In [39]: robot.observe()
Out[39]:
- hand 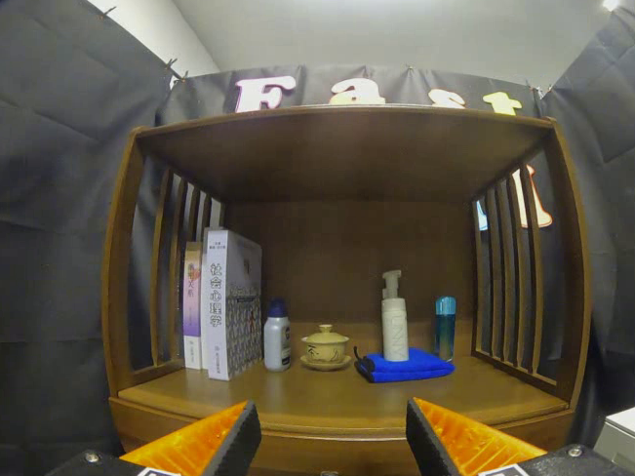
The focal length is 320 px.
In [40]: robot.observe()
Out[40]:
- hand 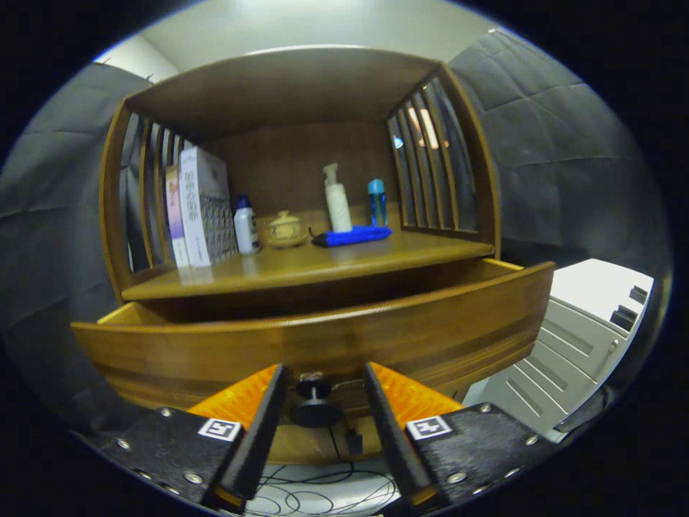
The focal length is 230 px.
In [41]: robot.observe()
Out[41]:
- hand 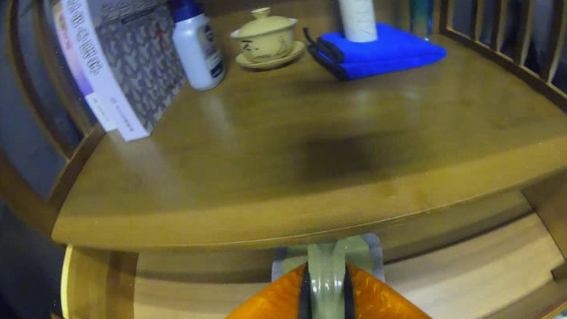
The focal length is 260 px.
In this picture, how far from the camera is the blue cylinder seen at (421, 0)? 235 millimeters
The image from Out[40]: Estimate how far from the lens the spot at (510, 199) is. 808 millimeters
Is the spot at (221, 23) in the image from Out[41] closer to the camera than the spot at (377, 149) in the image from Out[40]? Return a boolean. true
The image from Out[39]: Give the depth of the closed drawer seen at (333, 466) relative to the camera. 225 millimeters
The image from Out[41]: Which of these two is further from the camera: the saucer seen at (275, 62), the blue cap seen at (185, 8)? the saucer
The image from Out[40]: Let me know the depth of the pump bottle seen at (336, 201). 499 millimeters
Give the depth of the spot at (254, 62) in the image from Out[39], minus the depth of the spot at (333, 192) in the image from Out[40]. 1327 millimeters
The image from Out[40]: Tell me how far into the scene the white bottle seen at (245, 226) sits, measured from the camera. 419 millimeters
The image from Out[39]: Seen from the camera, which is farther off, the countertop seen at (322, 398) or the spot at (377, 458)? the countertop seen at (322, 398)
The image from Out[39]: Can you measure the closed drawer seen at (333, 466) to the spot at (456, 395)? 194 millimeters
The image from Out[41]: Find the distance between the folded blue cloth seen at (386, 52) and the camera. 237 millimeters
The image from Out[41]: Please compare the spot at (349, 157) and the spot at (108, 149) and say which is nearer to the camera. the spot at (349, 157)
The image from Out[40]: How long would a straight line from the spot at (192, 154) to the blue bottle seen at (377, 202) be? 393 millimeters
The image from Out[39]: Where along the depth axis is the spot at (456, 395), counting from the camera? 328 millimeters
